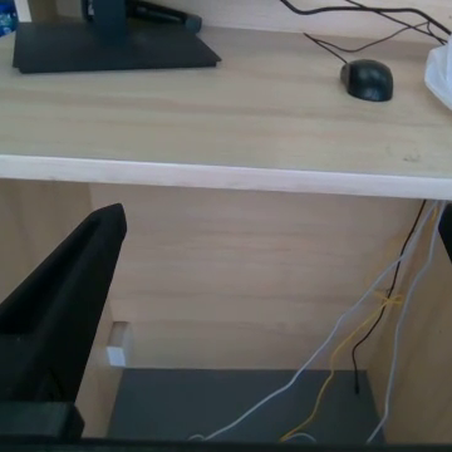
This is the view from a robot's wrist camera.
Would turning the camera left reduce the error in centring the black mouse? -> no
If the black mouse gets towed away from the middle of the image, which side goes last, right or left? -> left
